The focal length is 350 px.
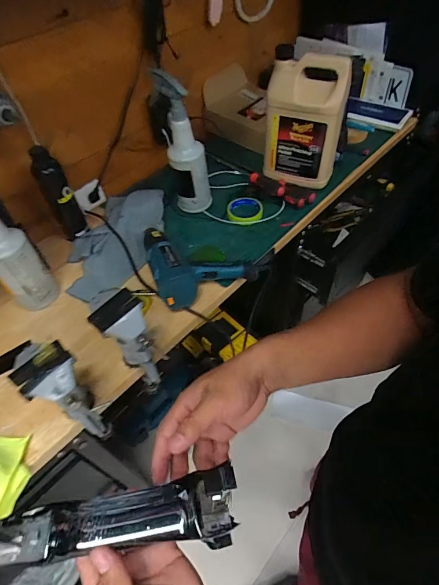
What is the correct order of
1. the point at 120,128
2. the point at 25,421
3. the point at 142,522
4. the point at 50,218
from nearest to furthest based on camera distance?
the point at 142,522 < the point at 25,421 < the point at 50,218 < the point at 120,128

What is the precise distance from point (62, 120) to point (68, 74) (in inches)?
4.47

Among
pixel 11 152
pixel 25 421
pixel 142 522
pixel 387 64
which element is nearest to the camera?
pixel 142 522

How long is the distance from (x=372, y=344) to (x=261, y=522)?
1.054 metres

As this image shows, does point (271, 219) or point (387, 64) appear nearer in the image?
point (271, 219)

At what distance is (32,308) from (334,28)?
1100 mm

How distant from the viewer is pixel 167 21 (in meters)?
1.008

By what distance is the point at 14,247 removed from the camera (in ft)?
2.080

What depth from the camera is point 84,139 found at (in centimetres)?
90.4

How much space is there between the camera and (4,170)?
0.726 meters

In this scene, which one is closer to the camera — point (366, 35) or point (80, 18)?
point (80, 18)

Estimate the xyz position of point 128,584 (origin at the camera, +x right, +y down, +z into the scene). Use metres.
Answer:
(-0.068, 0.218, 0.264)

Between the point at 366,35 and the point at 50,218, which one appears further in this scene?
the point at 366,35

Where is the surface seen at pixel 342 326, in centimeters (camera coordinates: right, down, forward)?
(14.1, 4.0, 40.3)

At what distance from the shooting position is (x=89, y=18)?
2.397ft

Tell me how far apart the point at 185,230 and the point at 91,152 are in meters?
0.360

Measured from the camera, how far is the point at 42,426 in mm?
575

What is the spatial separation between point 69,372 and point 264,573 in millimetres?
981

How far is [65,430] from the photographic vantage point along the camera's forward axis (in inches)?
22.43

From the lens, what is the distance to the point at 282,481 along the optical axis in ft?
3.903

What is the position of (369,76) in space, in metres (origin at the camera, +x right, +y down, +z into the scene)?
(0.450, -0.646, 1.055)

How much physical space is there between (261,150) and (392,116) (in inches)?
16.65

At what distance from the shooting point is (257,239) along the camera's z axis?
0.811 meters
